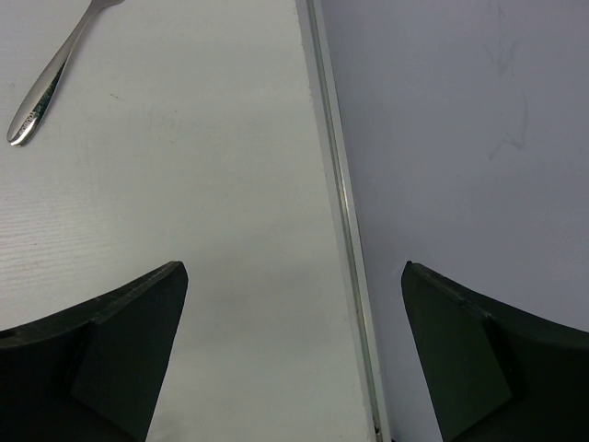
L/R of the fork at (51, 77) w.r.t. gripper = Left
sideways offset of the thin metal strip at (340, 203) from fingertips = 5.0 cm right
